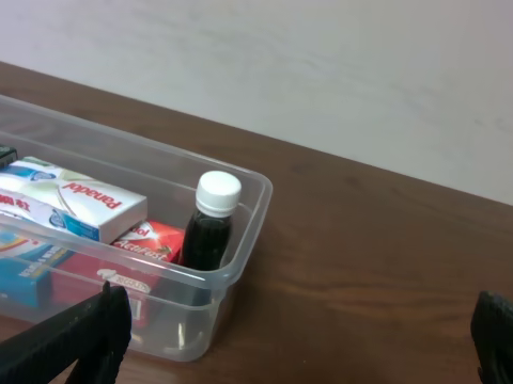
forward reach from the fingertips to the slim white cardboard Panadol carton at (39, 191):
161 mm.
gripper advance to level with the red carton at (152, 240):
165 mm.
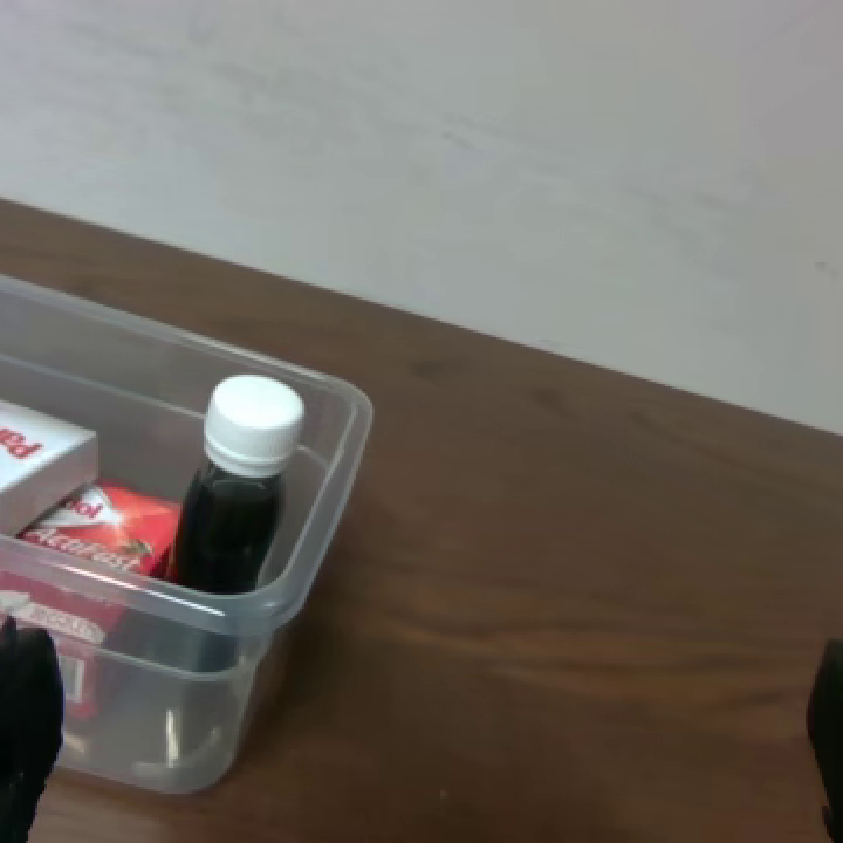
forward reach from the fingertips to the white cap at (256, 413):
142 mm.
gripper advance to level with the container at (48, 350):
210 mm.
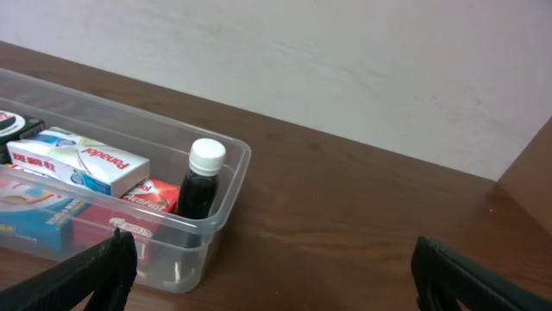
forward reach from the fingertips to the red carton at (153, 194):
164 mm.
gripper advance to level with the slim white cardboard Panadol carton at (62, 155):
161 mm.
